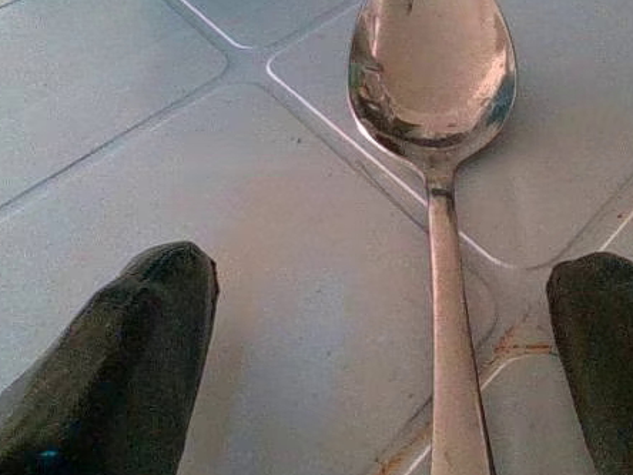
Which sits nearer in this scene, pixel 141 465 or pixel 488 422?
pixel 141 465

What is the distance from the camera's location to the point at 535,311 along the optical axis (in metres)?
0.109

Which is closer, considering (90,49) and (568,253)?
(568,253)

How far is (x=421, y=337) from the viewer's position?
4.30 inches

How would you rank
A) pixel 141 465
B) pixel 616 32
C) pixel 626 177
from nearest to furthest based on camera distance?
pixel 141 465, pixel 626 177, pixel 616 32

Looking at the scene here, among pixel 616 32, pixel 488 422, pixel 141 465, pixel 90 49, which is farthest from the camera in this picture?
pixel 90 49

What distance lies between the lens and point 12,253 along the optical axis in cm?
13.4

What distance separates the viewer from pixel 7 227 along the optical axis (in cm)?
14.0

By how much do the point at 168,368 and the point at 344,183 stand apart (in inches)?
2.71

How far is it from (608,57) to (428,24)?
0.059 meters

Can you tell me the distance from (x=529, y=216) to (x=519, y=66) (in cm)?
5.1

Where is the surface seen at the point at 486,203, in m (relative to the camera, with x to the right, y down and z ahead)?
(0.038, -0.008, 0.126)

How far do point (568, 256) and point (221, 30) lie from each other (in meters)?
0.126

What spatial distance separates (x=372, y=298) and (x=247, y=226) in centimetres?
3.5

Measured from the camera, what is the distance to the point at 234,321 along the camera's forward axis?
116 mm

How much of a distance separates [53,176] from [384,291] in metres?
0.091

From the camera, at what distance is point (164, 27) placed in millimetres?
187

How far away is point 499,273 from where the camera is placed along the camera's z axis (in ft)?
0.377

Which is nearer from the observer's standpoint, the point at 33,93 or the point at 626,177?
the point at 626,177

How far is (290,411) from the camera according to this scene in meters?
0.104

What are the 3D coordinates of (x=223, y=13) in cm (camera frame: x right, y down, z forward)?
(-3.0, -7.3, 18.9)

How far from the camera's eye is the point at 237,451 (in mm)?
101

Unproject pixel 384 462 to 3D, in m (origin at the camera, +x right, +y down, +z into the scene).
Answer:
(0.011, 0.038, 0.097)
